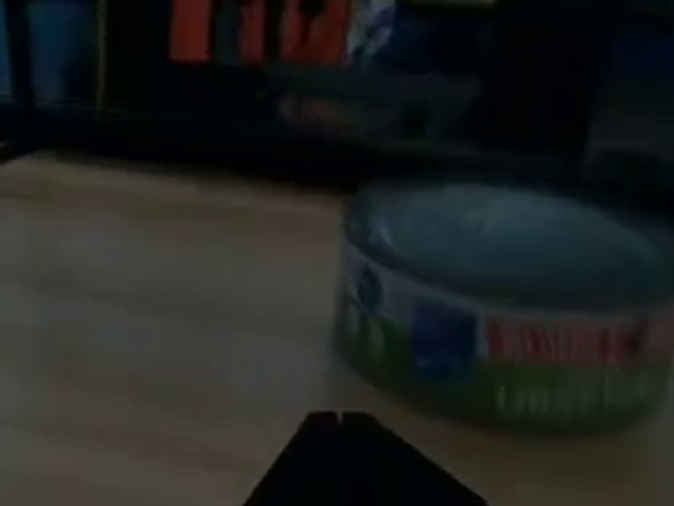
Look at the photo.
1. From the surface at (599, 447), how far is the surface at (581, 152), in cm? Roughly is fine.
18 centimeters
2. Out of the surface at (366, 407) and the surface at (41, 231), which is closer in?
the surface at (366, 407)
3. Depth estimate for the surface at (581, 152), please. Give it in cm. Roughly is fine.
31 centimeters
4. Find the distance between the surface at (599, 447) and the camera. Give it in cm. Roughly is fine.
15 centimeters
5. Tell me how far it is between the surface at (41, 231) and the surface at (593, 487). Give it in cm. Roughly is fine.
19 centimeters
